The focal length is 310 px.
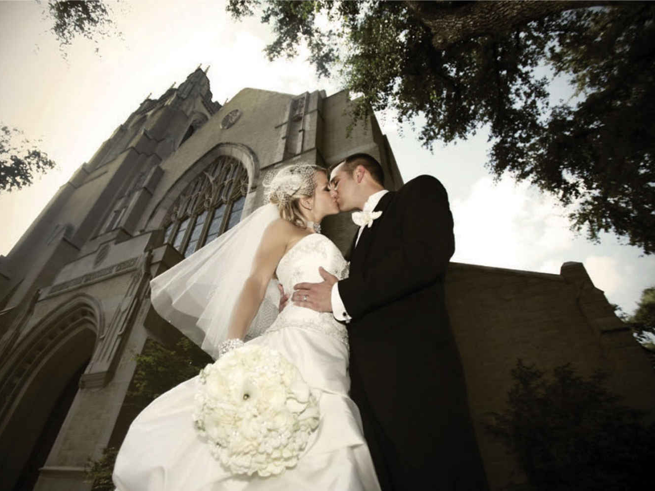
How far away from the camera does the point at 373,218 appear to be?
7.10 feet

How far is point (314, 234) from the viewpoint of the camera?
2.36 m

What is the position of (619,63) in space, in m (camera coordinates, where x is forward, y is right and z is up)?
(6.90, 6.18, 3.88)

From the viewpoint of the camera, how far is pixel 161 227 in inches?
551

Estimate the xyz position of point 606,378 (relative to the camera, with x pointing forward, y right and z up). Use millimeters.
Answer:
(6809, 5830, -2786)

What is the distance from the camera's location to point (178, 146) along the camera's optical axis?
848 inches

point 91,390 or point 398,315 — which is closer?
point 398,315

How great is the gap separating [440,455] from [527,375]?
751 cm

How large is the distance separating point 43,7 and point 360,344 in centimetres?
1064

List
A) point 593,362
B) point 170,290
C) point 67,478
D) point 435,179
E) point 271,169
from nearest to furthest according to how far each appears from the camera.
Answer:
point 435,179, point 170,290, point 67,478, point 593,362, point 271,169

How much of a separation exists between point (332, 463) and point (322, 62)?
35.2 feet

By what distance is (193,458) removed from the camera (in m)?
1.33

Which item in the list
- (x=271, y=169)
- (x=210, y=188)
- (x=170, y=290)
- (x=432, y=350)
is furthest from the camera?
(x=210, y=188)

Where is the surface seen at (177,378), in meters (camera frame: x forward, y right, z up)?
(5.48, -2.79, -2.45)

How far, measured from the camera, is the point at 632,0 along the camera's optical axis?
3364 millimetres

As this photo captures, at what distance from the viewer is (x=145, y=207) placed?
15.0 m

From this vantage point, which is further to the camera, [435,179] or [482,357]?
[482,357]

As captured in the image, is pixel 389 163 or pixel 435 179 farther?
pixel 389 163

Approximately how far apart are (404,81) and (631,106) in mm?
4755

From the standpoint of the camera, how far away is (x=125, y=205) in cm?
1503

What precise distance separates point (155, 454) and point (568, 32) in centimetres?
1037

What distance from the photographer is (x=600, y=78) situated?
24.3ft

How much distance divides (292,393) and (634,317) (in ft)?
53.9
